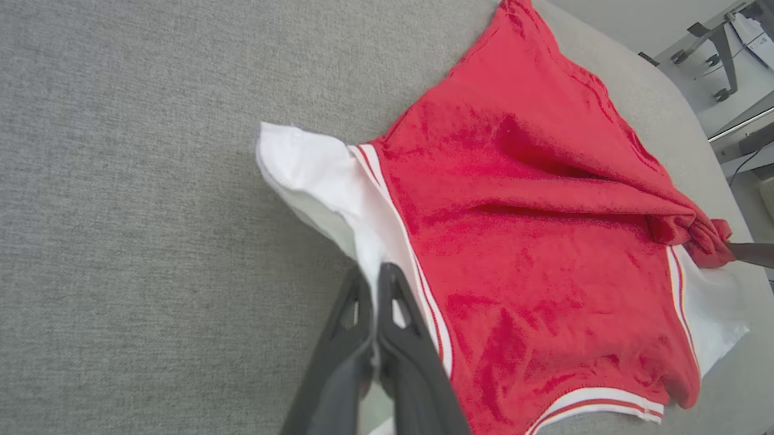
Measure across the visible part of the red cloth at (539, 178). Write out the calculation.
True span ≈ 28.9 cm
Endpoints: (481, 35), (631, 406)
Span in pixels = √((631 − 481)² + (406 − 35)²) = 400 px
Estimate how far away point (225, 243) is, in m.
0.18
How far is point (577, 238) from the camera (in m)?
0.29
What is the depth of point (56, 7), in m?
0.17
